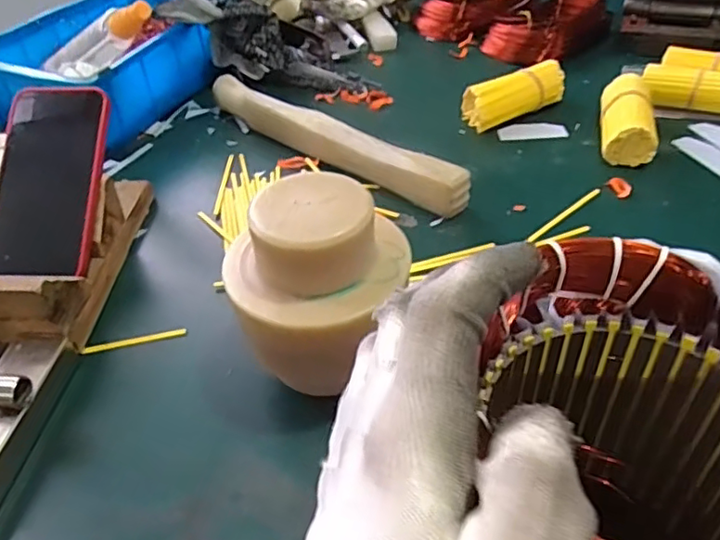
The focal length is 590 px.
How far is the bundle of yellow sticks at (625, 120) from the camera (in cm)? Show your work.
Opposite edges: (626, 73), (630, 167)
Physical span ≈ 9.4 cm
Span in pixels = √((630 - 626)² + (167 - 73)²) = 94 px
Depth = focal length · physical span / span in pixels = 590 · 9.4 / 94 = 59.0 cm
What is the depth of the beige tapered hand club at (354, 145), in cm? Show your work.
Opposite edges: (213, 96), (470, 197)
Physical span ≈ 27.9 cm
Span in pixels = √((470 - 213)² + (197 - 96)²) = 276 px
Depth = focal length · physical span / span in pixels = 590 · 27.9 / 276 = 59.6 cm
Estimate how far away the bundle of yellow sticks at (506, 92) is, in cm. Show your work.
Opposite edges: (460, 114), (564, 79)
Physical span ≈ 11.9 cm
Span in pixels = √((564 - 460)² + (114 - 79)²) = 110 px
Depth = focal length · physical span / span in pixels = 590 · 11.9 / 110 = 63.8 cm
